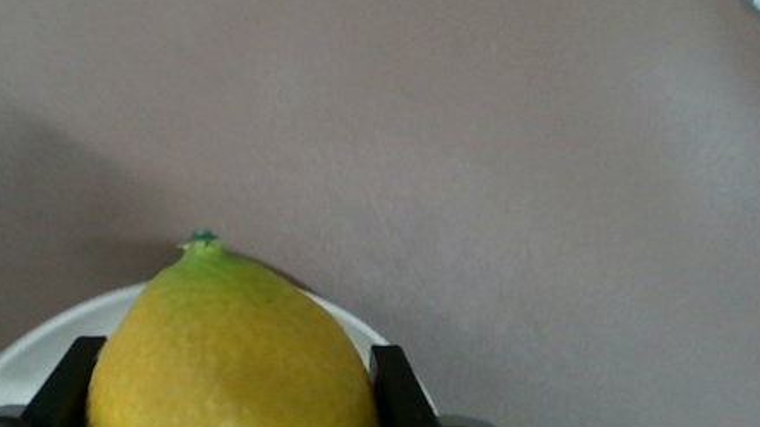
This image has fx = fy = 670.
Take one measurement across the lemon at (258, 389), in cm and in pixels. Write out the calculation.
Real size ≈ 5.5 cm
Edge pixels: (88, 389), (372, 389)
Size in the image = 372 - 88 = 284 px
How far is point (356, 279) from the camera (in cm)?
26.7
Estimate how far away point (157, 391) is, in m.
0.114
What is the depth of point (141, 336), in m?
0.125
